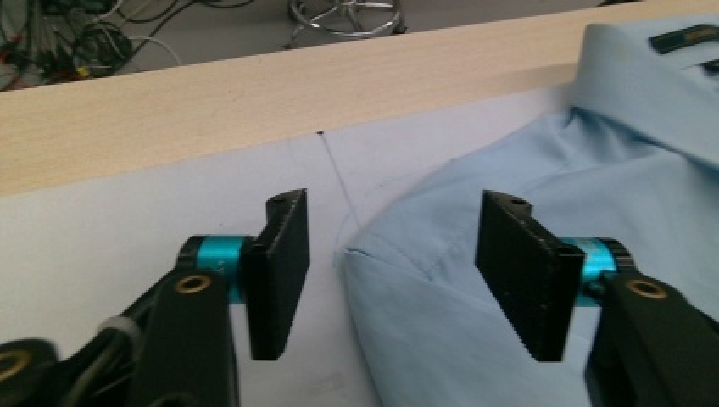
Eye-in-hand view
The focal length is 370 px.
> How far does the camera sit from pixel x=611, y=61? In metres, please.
0.167
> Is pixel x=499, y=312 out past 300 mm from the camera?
No.
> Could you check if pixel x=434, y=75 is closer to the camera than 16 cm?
No.
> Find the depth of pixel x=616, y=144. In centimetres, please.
16.2
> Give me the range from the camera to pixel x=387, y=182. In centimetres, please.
15.3
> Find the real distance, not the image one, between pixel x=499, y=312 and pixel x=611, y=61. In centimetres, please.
13.0
